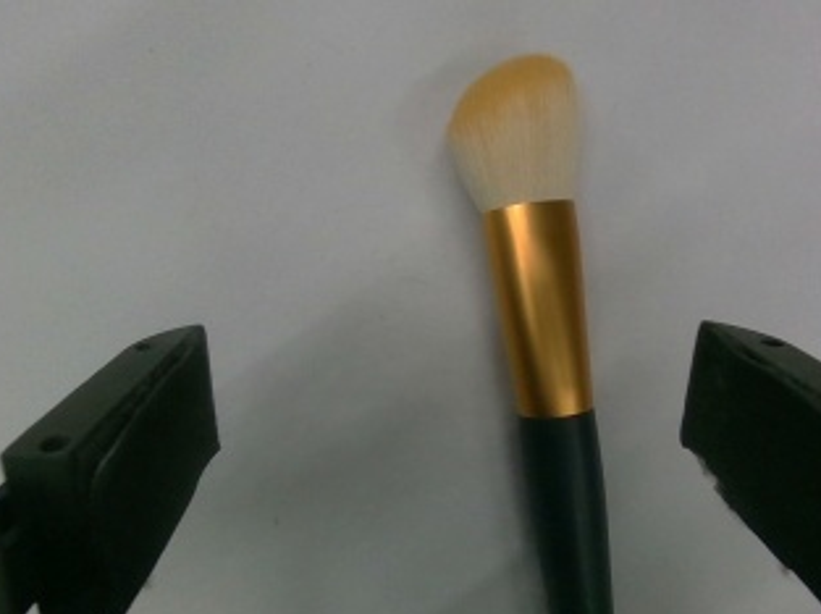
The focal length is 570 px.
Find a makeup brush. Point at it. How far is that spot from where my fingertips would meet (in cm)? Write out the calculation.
Where the fingertips would meet: pixel (442, 353), depth ~ 11.4 cm
Makeup brush: pixel (515, 119), depth ~ 11.8 cm
Forward = object depth - fingertip depth = 11.8 - 11.4 = 0.4 cm
Right of the fingertips ~ 1.6 cm
Down from the fingertips ~ -4.8 cm
Straight-line distance = sqrt(forward**2 + right**2 + down**2) = sqrt(0.4**2 + 1.6**2 + (-4.8)**2) = 5.1 cm
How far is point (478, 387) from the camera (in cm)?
13.8
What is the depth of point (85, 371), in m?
0.135
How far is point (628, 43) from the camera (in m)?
0.137
